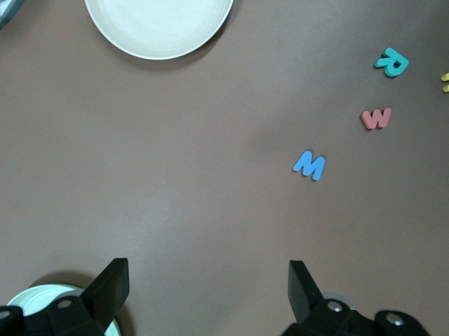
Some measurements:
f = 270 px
### Work out where to send the fingers, relative to themselves, to reach the cream-white plate at pixel column 151, row 29.
[A] 91 millimeters left, 235 millimeters up and 223 millimeters forward [B] 91 millimeters right, 235 millimeters down and 223 millimeters forward [C] 91 millimeters right, 235 millimeters up and 223 millimeters forward [D] 91 millimeters left, 235 millimeters down and 223 millimeters forward
[A] 91 millimeters left, 235 millimeters up and 223 millimeters forward

